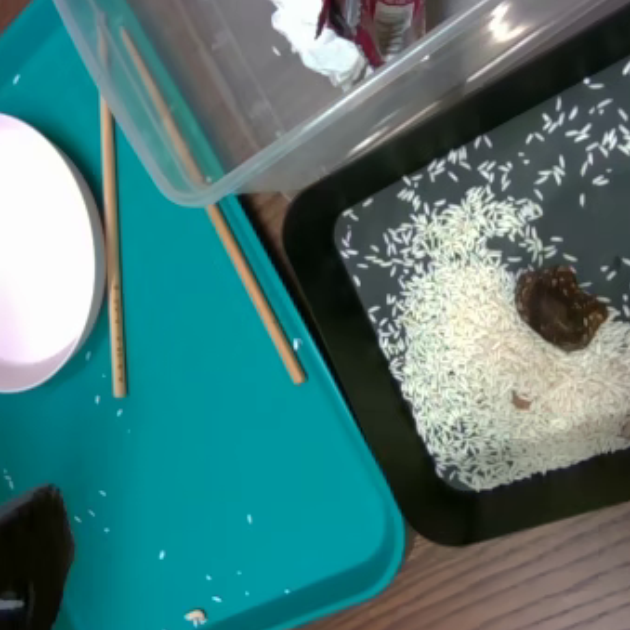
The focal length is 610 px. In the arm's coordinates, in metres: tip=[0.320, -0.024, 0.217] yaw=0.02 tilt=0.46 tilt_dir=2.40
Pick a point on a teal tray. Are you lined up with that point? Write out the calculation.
Teal tray: at (214, 471)
Going straight down, the gripper lands at: (508, 321)
Gap right in the picture: about -0.175 m
Gap up in the picture: about -0.106 m
Picture right, in the arm's axes = (cos(yaw), sin(yaw)) = (cos(0.02), sin(0.02)) = (1.000, 0.020)
Picture up, in the arm's axes = (-sin(yaw), cos(yaw)) = (-0.020, 1.000)
Move = gap right * picture right + gap up * picture up = -0.175 * (1.000, 0.020) + (-0.106) * (-0.020, 1.000) = (-0.173, -0.110) m
Goal = tip + move = (0.320, -0.024) + (-0.173, -0.110) = (0.147, -0.134) m
Length of the move = sqrt((-0.173)^2 + (-0.110)^2) = 0.205 m
Lined up (within 0.02 m)? 0.205 >= 0.02, so no
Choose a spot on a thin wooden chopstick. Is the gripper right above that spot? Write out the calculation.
Thin wooden chopstick: at (238, 261)
Going straight down, the gripper lands at: (508, 321)
Gap right in the picture: about -0.154 m
Gap up in the picture: about 0.026 m
Picture right, in the arm's axes = (cos(yaw), sin(yaw)) = (cos(0.02), sin(0.02)) = (1.000, 0.020)
Picture up, in the arm's axes = (-sin(yaw), cos(yaw)) = (-0.020, 1.000)
Move = gap right * picture right + gap up * picture up = -0.154 * (1.000, 0.020) + 0.026 * (-0.020, 1.000) = (-0.155, 0.023) m
Goal = tip + move = (0.320, -0.024) + (-0.155, 0.023) = (0.165, -0.001) m
Length of the move = sqrt((-0.155)^2 + 0.023^2) = 0.157 m
Lined up (within 0.02 m)? 0.157 >= 0.02, so no
